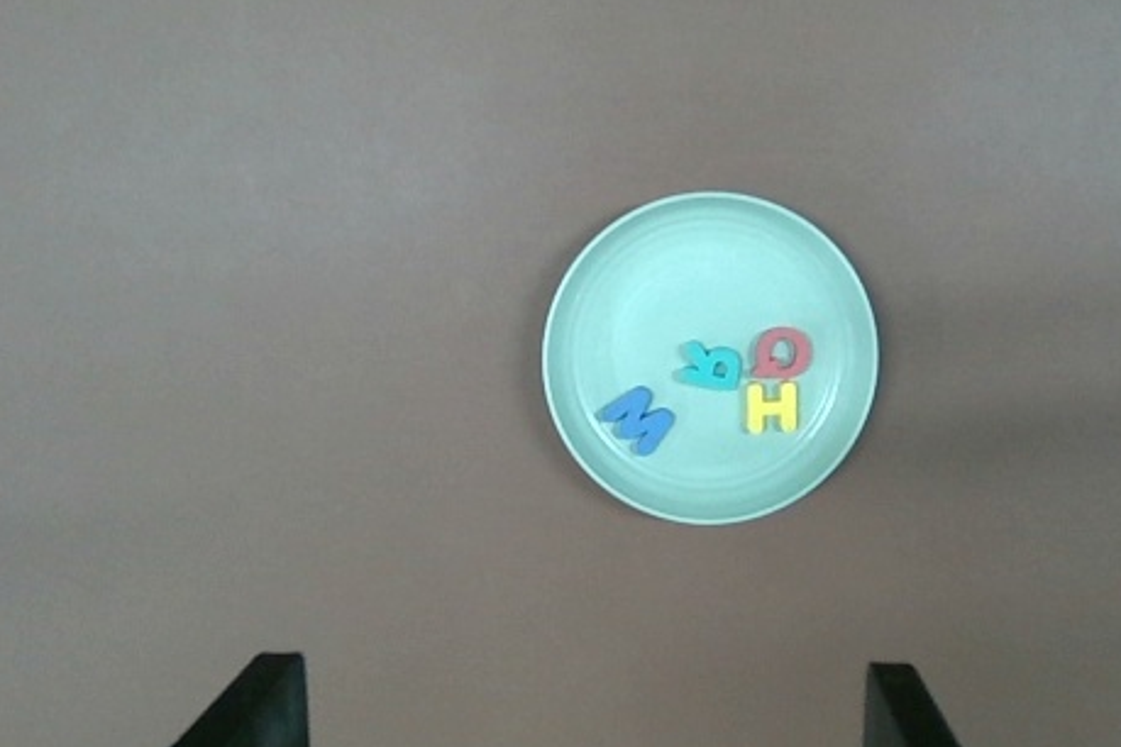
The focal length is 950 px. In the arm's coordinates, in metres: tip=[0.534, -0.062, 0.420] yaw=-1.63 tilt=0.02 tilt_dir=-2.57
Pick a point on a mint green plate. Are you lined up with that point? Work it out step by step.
Mint green plate: pixel (714, 269)
Going straight down, the gripper lands at: (622, 380)
Gap right in the picture ≈ 0.056 m
Gap up in the picture ≈ 0.067 m
Picture right, in the arm's axes = (cos(yaw), sin(yaw)) = (cos(-1.63), sin(-1.63)) = (-0.059, -0.998)
Picture up, in the arm's axes = (-sin(yaw), cos(yaw)) = (0.998, -0.059)
Move = gap right × picture right + gap up × picture up = 0.056 × (-0.059, -0.998) + 0.067 × (0.998, -0.059) = (0.064, -0.060) m
Target = tip + move = (0.534, -0.062) + (0.064, -0.060) = (0.598, -0.122) m
Length of the move = √(0.064² + (-0.060)²) = 0.088 m
Lined up (within 0.02 m)? 0.088 ≥ 0.02, so no
